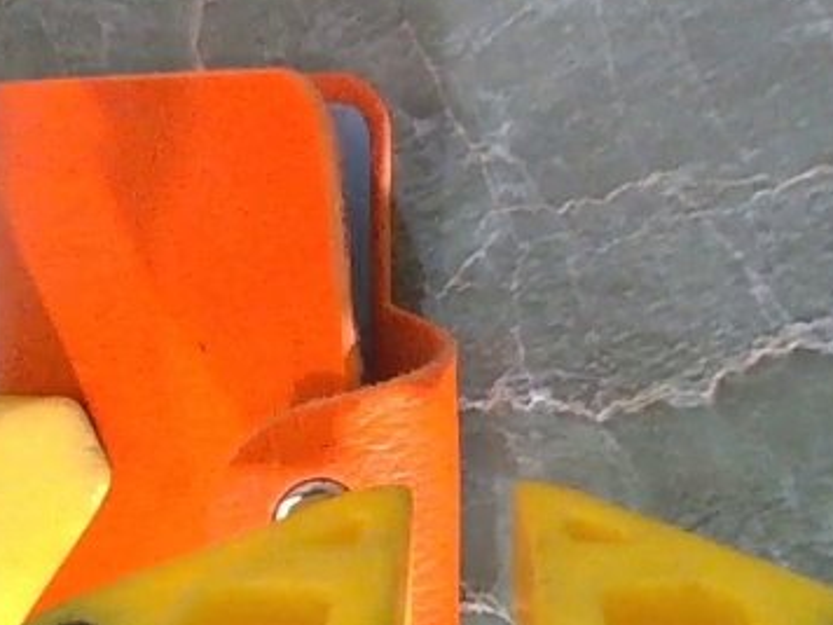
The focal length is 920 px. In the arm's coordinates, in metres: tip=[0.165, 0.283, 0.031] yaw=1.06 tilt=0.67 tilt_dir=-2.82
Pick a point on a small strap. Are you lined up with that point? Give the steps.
Small strap: pixel (373, 438)
Spot straight below the gripper: (545, 475)
Offset right in the image ≈ -0.014 m
Offset up in the image ≈ 0.006 m
Image right, in the arm's axes = (cos(yaw), sin(yaw)) = (cos(1.06), sin(1.06)) = (0.489, 0.872)
Image up, in the arm's axes = (-sin(yaw), cos(yaw)) = (-0.872, 0.489)
Move = offset right × image right + offset up × image up = -0.014 × (0.489, 0.872) + 0.006 × (-0.872, 0.489) = (-0.012, -0.009) m
Target = tip + move = (0.165, 0.283) + (-0.012, -0.009) = (0.153, 0.274) m
Length of the move = √((-0.012)² + (-0.009)²) = 0.015 m
Lined up (within 0.02 m)? 0.015 < 0.02, so yes
